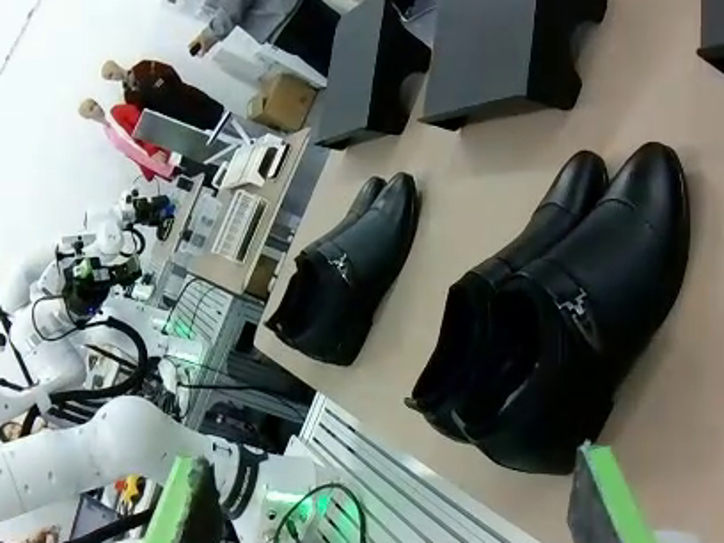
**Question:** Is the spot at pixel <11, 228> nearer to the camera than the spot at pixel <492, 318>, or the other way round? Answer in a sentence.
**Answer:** Of the spot at pixel <492, 318> and the spot at pixel <11, 228>, the shallower in depth is the spot at pixel <492, 318>.

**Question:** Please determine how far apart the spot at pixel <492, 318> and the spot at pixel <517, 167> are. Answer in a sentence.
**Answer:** Between the spot at pixel <492, 318> and the spot at pixel <517, 167>, the distance is 10.9in.

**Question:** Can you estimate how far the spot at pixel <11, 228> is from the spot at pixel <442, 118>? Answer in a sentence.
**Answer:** The distance from the spot at pixel <442, 118> to the spot at pixel <11, 228> is 173.8in.

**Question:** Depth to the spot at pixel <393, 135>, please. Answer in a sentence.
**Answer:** The range from the camera to the spot at pixel <393, 135> is 40.3in.

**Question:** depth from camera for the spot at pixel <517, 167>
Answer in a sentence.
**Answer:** From where the picture was taken, the spot at pixel <517, 167> is about 27.0in away.

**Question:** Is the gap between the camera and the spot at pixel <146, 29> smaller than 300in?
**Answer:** yes

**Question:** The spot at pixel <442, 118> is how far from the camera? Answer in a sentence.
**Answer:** From the viewpoint of this photo, the spot at pixel <442, 118> is 30.0in away.

